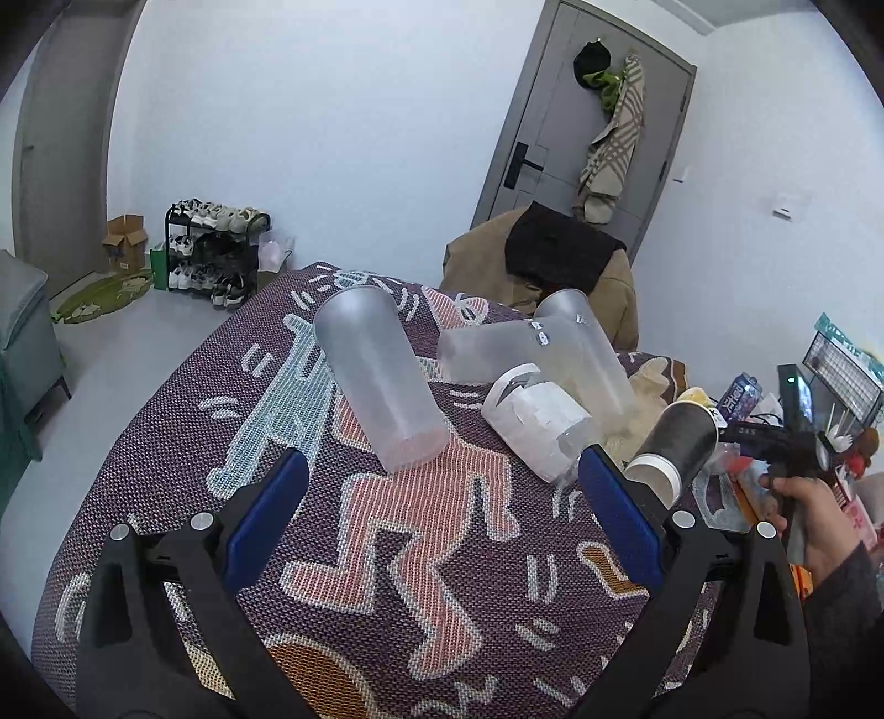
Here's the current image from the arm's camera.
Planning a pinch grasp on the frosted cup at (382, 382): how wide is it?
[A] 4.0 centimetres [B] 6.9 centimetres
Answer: [B]
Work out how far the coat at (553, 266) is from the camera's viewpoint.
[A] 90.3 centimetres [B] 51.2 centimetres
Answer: [A]
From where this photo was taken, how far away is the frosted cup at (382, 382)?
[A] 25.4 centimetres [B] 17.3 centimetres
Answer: [A]
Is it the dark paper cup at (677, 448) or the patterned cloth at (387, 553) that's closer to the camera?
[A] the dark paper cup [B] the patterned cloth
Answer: [B]
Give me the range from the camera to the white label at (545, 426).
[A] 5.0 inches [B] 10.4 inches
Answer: [B]
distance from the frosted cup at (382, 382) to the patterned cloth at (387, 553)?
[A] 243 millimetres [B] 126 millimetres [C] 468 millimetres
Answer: [B]
